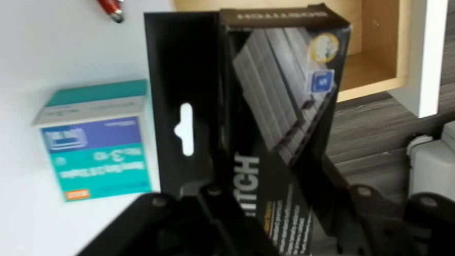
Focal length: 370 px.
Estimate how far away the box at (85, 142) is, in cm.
26.4
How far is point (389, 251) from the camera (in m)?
0.090
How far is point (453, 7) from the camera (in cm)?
117.4
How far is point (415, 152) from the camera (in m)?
1.353
